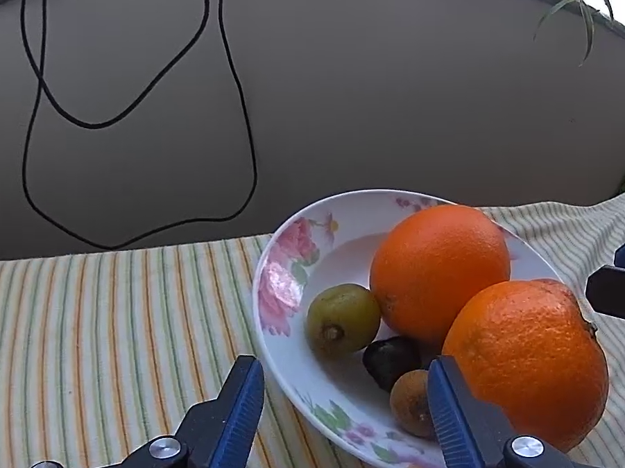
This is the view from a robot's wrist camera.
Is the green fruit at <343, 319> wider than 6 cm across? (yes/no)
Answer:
No
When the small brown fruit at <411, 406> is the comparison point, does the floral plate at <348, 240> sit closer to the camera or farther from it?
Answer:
farther
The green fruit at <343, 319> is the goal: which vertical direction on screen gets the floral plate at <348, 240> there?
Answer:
down
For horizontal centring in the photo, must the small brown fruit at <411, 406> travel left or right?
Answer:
left
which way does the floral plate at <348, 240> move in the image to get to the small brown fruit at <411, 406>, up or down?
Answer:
down
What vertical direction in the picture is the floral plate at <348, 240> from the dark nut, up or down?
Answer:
up
